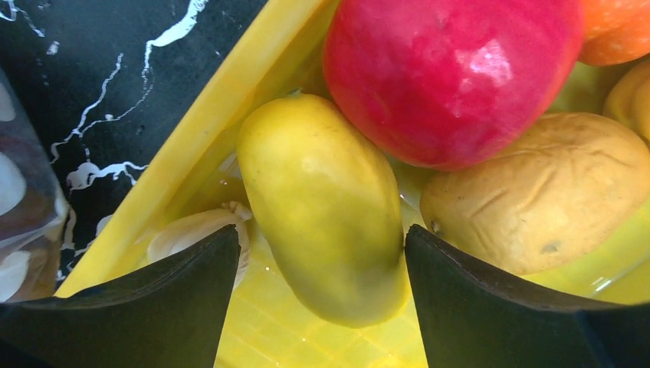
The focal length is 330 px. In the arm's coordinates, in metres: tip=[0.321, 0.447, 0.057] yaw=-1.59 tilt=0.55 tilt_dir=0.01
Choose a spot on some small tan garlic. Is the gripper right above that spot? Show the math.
Small tan garlic: pixel (195, 226)
Going straight down, the gripper lands at: (308, 226)
Gap right in the picture ≈ -0.048 m
Gap up in the picture ≈ 0.003 m
Picture right, in the arm's axes = (cos(yaw), sin(yaw)) = (cos(-1.59), sin(-1.59)) = (-0.019, -1.000)
Picture up, in the arm's axes = (-sin(yaw), cos(yaw)) = (1.000, -0.019)
Move = gap right * picture right + gap up * picture up = -0.048 * (-0.019, -1.000) + 0.003 * (1.000, -0.019) = (0.004, 0.048) m
New position = tip + move = (0.321, 0.447) + (0.004, 0.048) = (0.325, 0.495) m
Distance to move = sqrt(0.004^2 + 0.048^2) = 0.048 m
Lined up (within 0.02 m)? 0.048 >= 0.02, so no
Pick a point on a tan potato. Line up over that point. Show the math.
Tan potato: pixel (531, 207)
Going straight down, the gripper lands at: (308, 226)
Gap right in the picture ≈ 0.082 m
Gap up in the picture ≈ 0.021 m
Picture right, in the arm's axes = (cos(yaw), sin(yaw)) = (cos(-1.59), sin(-1.59)) = (-0.019, -1.000)
Picture up, in the arm's axes = (-sin(yaw), cos(yaw)) = (1.000, -0.019)
Move = gap right * picture right + gap up * picture up = 0.082 * (-0.019, -1.000) + 0.021 * (1.000, -0.019) = (0.019, -0.082) m
New position = tip + move = (0.321, 0.447) + (0.019, -0.082) = (0.340, 0.365) m
Distance to move = sqrt(0.019^2 + (-0.082)^2) = 0.084 m
Lined up before the move (within 0.02 m)? 0.084 >= 0.02, so no
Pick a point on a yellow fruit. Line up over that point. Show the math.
Yellow fruit: pixel (316, 172)
Going straight down, the gripper lands at: (308, 226)
Gap right in the picture ≈ 0.005 m
Gap up in the picture ≈ 0.031 m
Picture right, in the arm's axes = (cos(yaw), sin(yaw)) = (cos(-1.59), sin(-1.59)) = (-0.019, -1.000)
Picture up, in the arm's axes = (-sin(yaw), cos(yaw)) = (1.000, -0.019)
Move = gap right * picture right + gap up * picture up = 0.005 * (-0.019, -1.000) + 0.031 * (1.000, -0.019) = (0.031, -0.006) m
New position = tip + move = (0.321, 0.447) + (0.031, -0.006) = (0.352, 0.441) m
Distance to move = sqrt(0.031^2 + (-0.006)^2) = 0.032 m
Lined up before the move (within 0.02 m)? 0.032 >= 0.02, so no
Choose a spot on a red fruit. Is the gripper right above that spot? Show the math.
Red fruit: pixel (448, 69)
Going straight down, the gripper lands at: (308, 226)
Gap right in the picture ≈ 0.041 m
Gap up in the picture ≈ 0.066 m
Picture right, in the arm's axes = (cos(yaw), sin(yaw)) = (cos(-1.59), sin(-1.59)) = (-0.019, -1.000)
Picture up, in the arm's axes = (-sin(yaw), cos(yaw)) = (1.000, -0.019)
Move = gap right * picture right + gap up * picture up = 0.041 * (-0.019, -1.000) + 0.066 * (1.000, -0.019) = (0.065, -0.042) m
New position = tip + move = (0.321, 0.447) + (0.065, -0.042) = (0.386, 0.405) m
Distance to move = sqrt(0.065^2 + (-0.042)^2) = 0.077 m
Lined up (within 0.02 m)? 0.077 >= 0.02, so no
